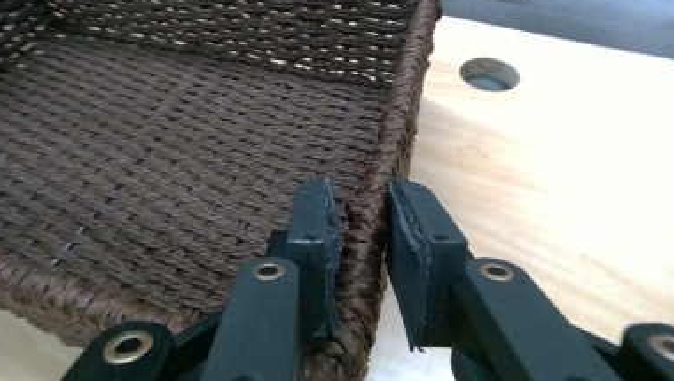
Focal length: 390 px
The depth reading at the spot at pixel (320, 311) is 3.0 inches.
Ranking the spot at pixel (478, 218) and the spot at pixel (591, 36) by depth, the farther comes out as the spot at pixel (591, 36).
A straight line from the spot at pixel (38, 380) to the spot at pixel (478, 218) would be 9.9 inches long.
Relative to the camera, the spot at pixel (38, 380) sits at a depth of 7.3 inches.
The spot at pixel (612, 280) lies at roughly 8.4 inches from the camera.
